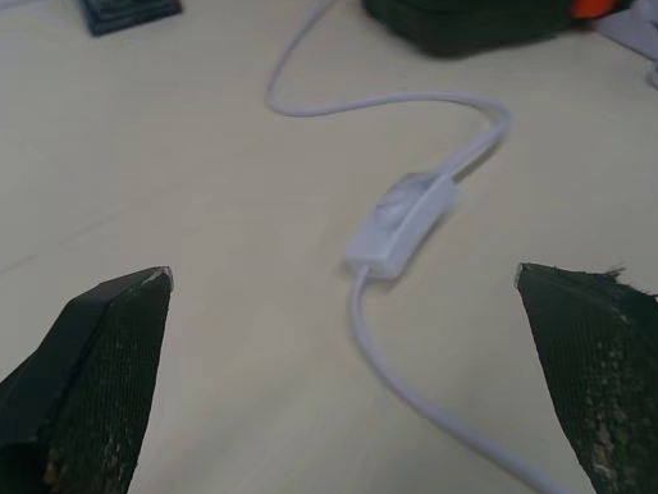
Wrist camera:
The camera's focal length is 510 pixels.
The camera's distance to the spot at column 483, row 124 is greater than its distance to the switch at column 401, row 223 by 7.4 cm.
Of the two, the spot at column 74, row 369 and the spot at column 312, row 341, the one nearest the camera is the spot at column 74, row 369.
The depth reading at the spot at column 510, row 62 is 33.6 cm.
